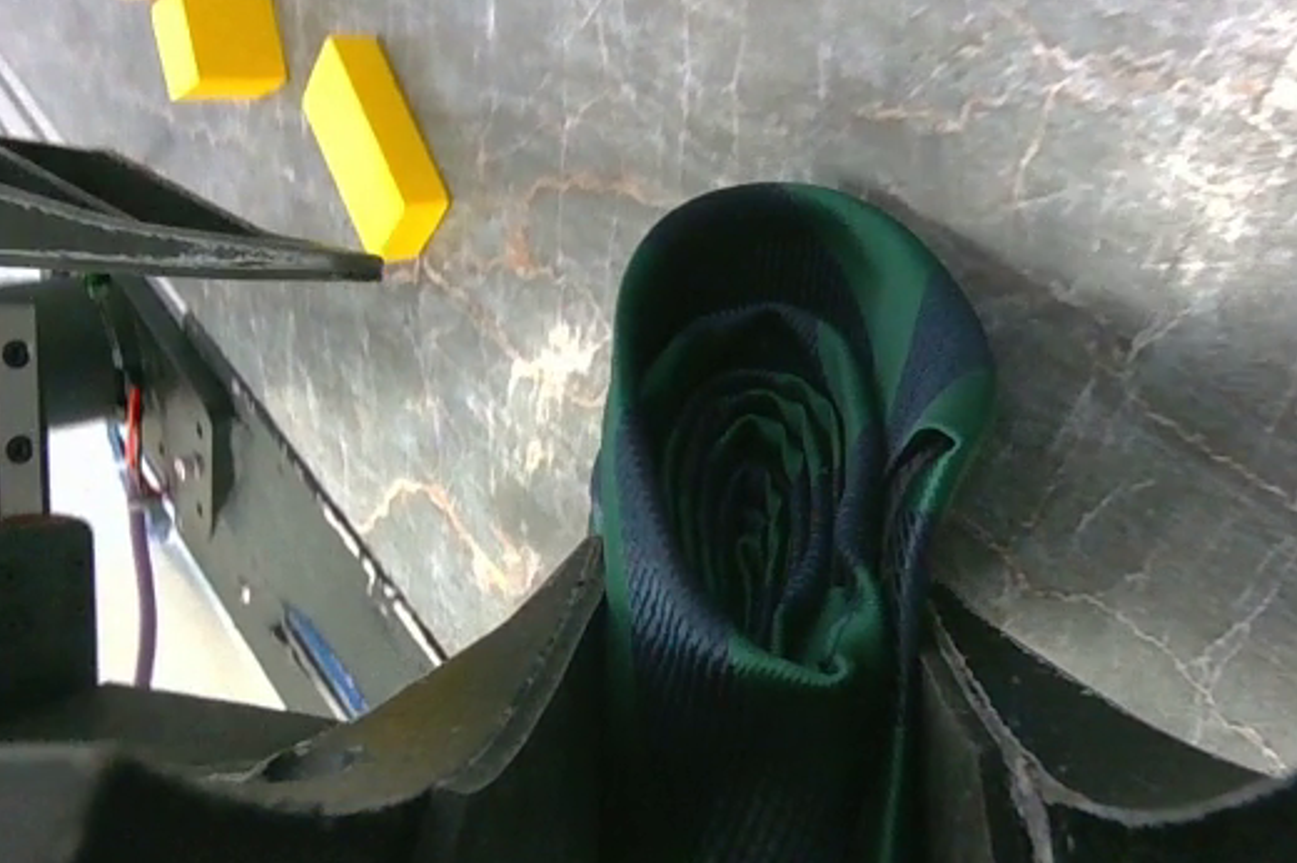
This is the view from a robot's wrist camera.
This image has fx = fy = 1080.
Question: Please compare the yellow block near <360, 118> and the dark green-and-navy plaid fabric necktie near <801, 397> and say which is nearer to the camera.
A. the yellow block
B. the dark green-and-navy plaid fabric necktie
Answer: B.

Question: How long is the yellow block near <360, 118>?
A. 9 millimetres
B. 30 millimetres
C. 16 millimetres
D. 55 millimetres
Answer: D.

